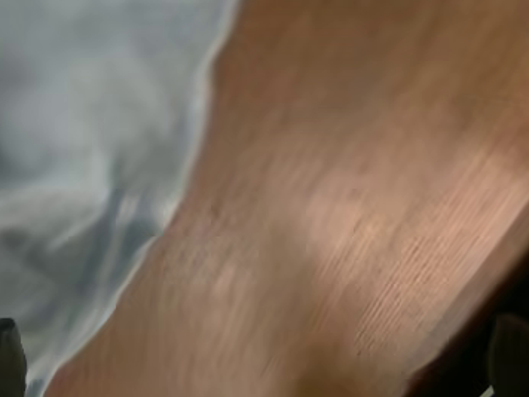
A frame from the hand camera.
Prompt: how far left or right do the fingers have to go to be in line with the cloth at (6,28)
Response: Left by 4.8 cm

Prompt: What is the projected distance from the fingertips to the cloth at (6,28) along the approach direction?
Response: 2.4 cm

